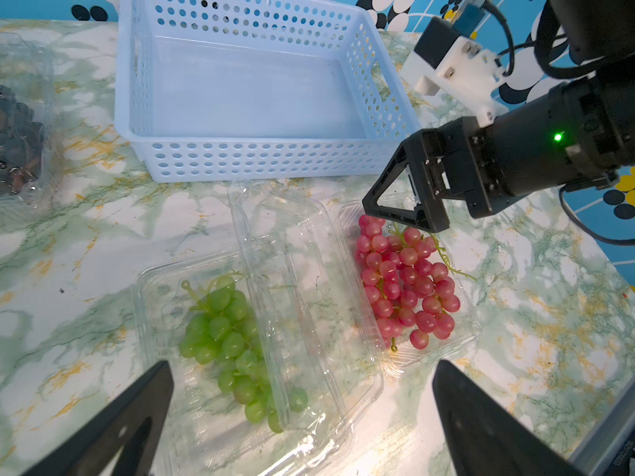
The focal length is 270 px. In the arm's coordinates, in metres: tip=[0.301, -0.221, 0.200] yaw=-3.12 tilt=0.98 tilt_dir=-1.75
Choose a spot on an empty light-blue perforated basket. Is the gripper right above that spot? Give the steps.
Empty light-blue perforated basket: pixel (266, 165)
Spot straight below the gripper: (244, 373)
Offset right in the picture ≈ 0.007 m
Offset up in the picture ≈ 0.207 m
Picture right, in the arm's axes = (cos(yaw), sin(yaw)) = (cos(-3.12), sin(-3.12)) = (-1.000, -0.022)
Picture up, in the arm's axes = (-sin(yaw), cos(yaw)) = (0.022, -1.000)
Move = offset right × picture right + offset up × picture up = 0.007 × (-1.000, -0.022) + 0.207 × (0.022, -1.000) = (-0.002, -0.207) m
Goal = tip + move = (0.301, -0.221) + (-0.002, -0.207) = (0.299, -0.428) m
Distance to move = √((-0.002)² + (-0.207)²) = 0.207 m
Lined up (within 0.02 m)? 0.207 ≥ 0.02, so no
